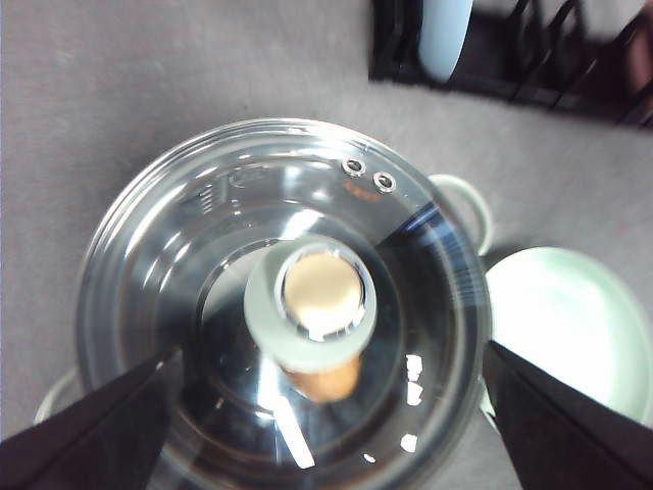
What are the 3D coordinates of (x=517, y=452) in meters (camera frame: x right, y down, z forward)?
(0.041, 0.048, 0.107)

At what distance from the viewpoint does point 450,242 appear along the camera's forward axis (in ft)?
1.047

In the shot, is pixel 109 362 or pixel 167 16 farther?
pixel 167 16

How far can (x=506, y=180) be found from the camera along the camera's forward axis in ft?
1.675

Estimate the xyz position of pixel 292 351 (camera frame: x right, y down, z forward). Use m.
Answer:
(-0.024, 0.055, 0.235)

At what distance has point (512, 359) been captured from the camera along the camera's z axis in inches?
4.46

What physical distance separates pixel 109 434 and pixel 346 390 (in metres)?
0.243

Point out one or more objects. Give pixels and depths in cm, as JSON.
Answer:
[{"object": "lid knob", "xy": [311, 300], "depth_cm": 22.0}]

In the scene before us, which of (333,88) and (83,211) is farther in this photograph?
(333,88)

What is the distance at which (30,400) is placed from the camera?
1.153 ft

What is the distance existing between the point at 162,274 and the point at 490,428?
1.049 ft

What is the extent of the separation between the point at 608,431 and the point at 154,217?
25.8cm

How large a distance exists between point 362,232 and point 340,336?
0.171m

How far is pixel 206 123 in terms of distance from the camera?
1.458ft

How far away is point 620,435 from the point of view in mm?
80

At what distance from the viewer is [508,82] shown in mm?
532

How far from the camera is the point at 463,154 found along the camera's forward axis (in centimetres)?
50.6

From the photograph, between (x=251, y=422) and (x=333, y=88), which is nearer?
(x=251, y=422)
